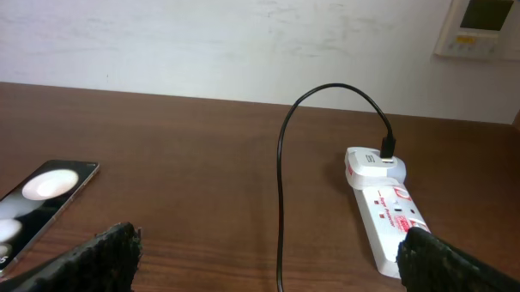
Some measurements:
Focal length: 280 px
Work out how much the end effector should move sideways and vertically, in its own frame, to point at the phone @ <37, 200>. It's 27.1 cm to the left and 12.7 cm down in the gripper's frame.
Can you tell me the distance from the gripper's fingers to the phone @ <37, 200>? Around 35.1 cm, I'd say.
